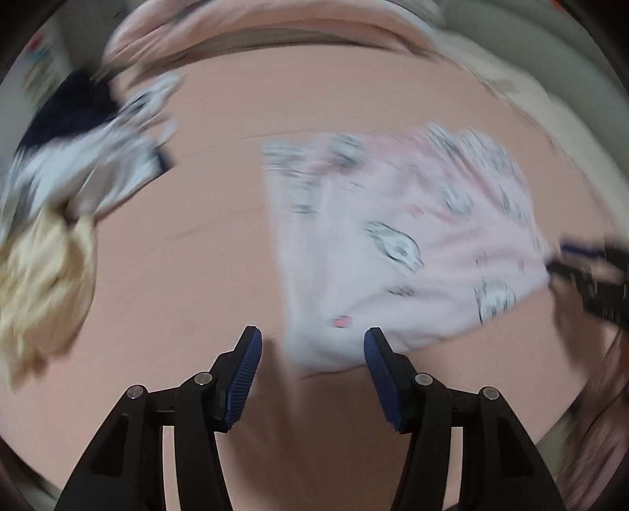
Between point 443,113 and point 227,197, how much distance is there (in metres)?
0.328

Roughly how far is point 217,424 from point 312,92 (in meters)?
0.359

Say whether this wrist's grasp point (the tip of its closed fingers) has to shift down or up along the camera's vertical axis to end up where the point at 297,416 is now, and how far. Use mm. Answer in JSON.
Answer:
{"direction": "down", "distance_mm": 49}

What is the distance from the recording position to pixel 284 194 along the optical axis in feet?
0.598

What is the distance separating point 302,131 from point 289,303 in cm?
18.0

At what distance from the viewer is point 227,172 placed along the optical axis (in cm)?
19.8

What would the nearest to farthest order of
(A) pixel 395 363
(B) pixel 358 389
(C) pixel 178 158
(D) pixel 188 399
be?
(D) pixel 188 399
(A) pixel 395 363
(B) pixel 358 389
(C) pixel 178 158

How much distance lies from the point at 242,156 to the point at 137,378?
0.206 m

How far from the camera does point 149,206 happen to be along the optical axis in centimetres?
18.4

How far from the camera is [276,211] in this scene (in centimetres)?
17.6

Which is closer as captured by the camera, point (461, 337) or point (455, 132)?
point (461, 337)

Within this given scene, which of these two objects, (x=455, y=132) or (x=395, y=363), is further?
(x=455, y=132)

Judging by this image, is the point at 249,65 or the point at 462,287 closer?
the point at 462,287

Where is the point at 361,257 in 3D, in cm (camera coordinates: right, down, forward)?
(3.2, -0.6, 15.0)

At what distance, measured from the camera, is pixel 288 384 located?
129 millimetres

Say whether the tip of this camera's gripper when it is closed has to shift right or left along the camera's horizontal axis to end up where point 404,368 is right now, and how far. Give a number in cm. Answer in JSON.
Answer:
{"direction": "right", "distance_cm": 3.5}

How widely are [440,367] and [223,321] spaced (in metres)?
0.139

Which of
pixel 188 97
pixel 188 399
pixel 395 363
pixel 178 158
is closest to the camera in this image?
pixel 188 399

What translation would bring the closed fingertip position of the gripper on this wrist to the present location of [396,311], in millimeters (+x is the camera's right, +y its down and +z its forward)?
(51, -9, 6)

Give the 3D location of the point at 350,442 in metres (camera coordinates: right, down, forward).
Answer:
(0.023, 0.100, 0.113)

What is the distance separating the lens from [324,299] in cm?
14.3

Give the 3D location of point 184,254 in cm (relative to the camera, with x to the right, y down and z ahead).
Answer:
(-9.2, -0.9, 16.3)

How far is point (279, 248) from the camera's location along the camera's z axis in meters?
0.162

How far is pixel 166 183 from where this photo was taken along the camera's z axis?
7.72 inches

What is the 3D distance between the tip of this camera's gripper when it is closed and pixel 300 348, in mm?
13

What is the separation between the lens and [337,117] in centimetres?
24.1

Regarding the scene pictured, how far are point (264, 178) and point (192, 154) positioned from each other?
0.313 feet
